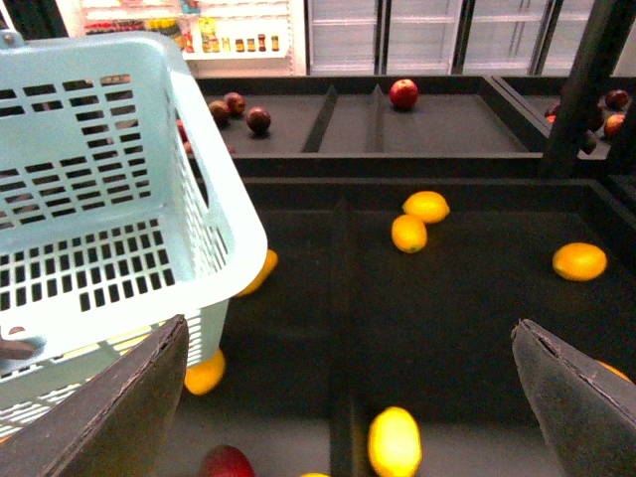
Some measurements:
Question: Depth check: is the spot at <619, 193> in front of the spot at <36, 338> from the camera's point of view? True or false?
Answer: false

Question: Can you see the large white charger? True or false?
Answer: false

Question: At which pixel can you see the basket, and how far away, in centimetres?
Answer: <98, 228>, 44.6 centimeters

